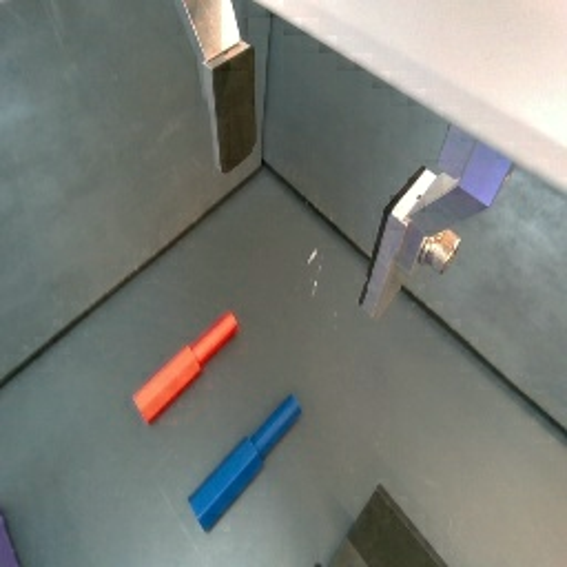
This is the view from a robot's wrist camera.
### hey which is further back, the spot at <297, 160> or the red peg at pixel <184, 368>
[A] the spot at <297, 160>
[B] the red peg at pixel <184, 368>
A

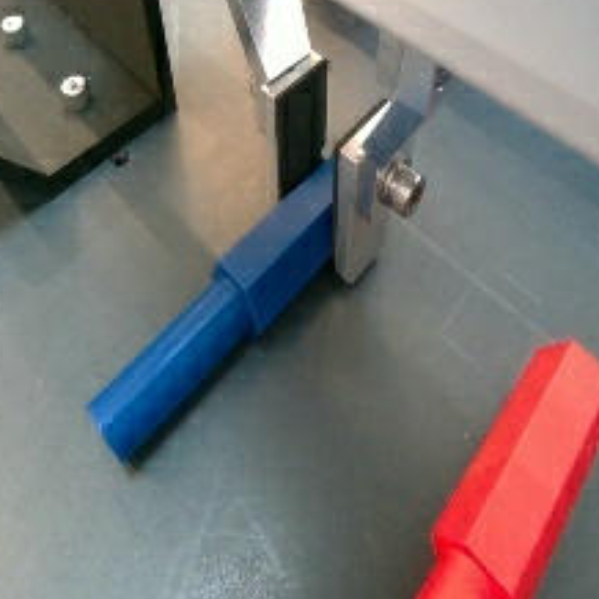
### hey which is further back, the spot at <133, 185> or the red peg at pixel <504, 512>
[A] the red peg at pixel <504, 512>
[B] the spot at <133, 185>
B

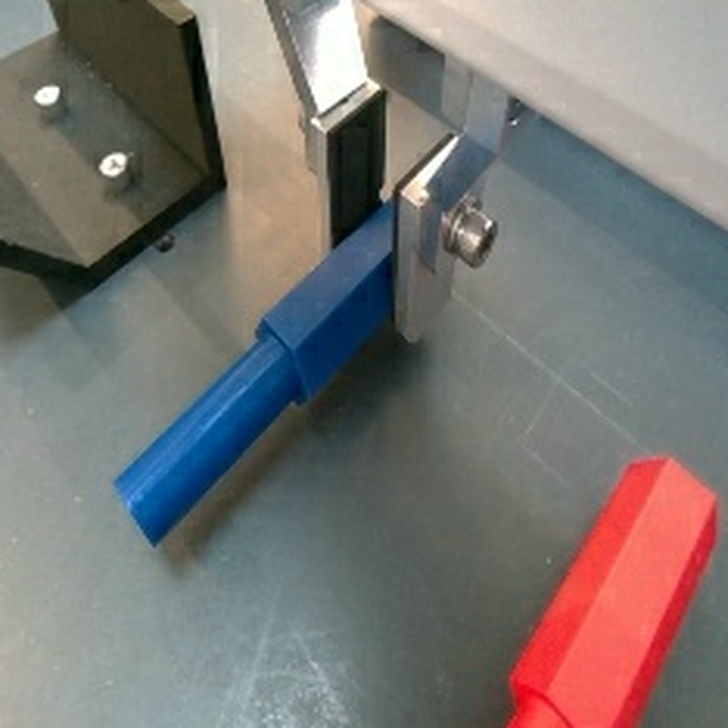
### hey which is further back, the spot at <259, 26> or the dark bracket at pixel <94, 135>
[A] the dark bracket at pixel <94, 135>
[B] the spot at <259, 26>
B

